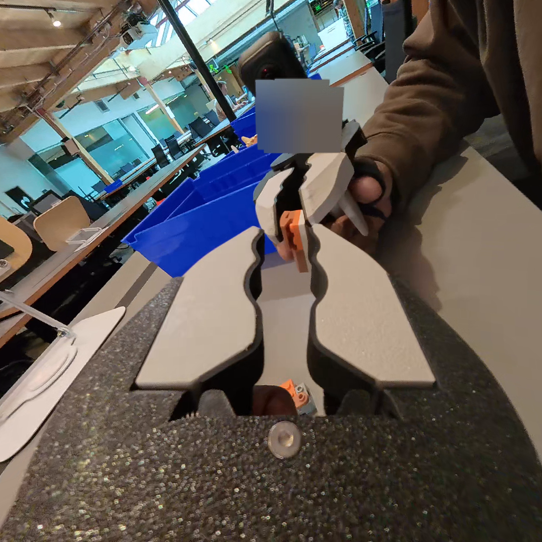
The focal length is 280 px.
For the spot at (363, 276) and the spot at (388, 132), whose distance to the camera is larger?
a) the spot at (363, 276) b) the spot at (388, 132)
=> b
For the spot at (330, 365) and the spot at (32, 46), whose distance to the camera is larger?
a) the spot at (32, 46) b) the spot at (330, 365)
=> a
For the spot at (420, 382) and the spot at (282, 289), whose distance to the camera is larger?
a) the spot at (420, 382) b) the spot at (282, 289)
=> b
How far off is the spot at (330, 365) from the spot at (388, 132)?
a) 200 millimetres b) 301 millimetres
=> b
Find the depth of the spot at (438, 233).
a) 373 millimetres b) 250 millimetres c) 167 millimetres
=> b
